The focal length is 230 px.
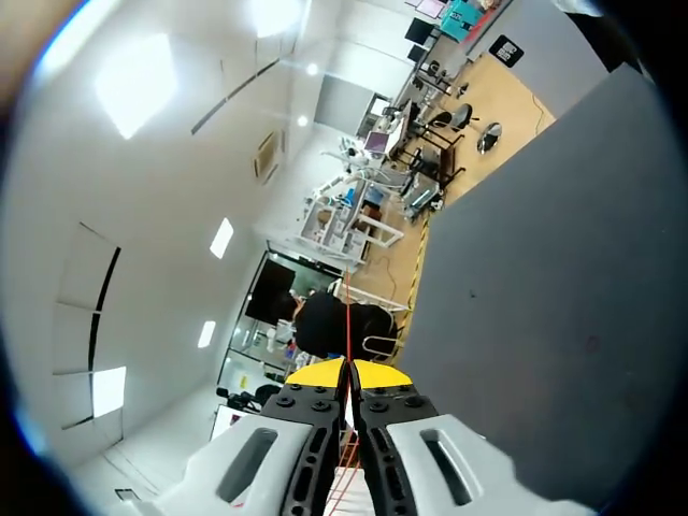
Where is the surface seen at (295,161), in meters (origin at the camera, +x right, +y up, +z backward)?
(-1.319, 2.434, -4.979)

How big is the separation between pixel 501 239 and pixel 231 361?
620.9 centimetres

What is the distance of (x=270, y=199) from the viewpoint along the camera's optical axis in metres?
4.790

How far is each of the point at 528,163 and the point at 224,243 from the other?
4123mm

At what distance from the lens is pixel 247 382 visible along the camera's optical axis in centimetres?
487.6

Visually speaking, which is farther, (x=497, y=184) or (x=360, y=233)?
(x=360, y=233)

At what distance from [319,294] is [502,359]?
1325 mm

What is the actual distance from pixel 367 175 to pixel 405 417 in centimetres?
283.0

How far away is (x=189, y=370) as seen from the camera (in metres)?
3.374

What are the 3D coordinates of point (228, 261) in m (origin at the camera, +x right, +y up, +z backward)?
(-2.401, 0.021, -4.037)

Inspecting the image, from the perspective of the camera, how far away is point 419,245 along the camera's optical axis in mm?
2482

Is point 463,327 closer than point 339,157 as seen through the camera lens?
Yes

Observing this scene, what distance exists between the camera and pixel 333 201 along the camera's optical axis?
2872mm

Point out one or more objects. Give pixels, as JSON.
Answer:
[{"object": "thin red strand", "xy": [348, 329]}]

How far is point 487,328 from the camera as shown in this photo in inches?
11.18

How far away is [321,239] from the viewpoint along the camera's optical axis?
470.4 centimetres

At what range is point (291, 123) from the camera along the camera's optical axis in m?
3.820

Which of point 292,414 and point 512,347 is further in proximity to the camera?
point 512,347
